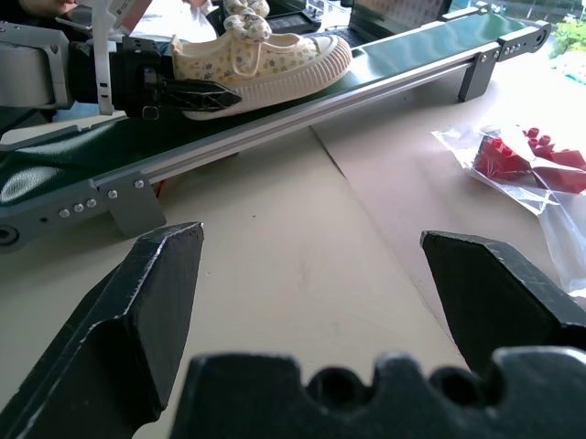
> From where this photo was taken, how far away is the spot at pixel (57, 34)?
273 mm
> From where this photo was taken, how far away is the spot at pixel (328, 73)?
348 mm
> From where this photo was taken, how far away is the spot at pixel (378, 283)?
290 mm
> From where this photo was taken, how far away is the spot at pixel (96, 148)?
320 mm
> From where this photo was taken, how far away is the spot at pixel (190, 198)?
366 mm
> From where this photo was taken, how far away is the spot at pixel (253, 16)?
312 mm
